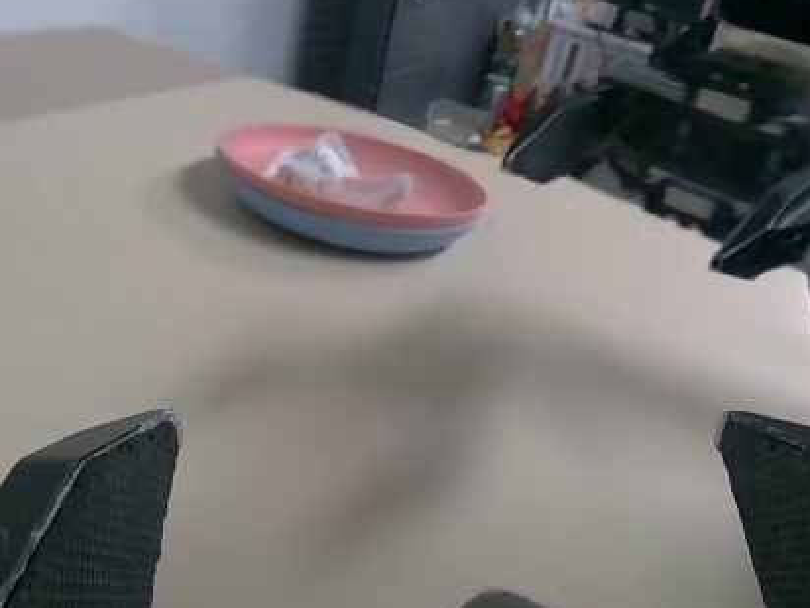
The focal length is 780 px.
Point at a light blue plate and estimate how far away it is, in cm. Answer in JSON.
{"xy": [360, 233], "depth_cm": 47.1}
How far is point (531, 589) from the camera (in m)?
0.277
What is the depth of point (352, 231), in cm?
47.1
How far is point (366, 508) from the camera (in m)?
0.295
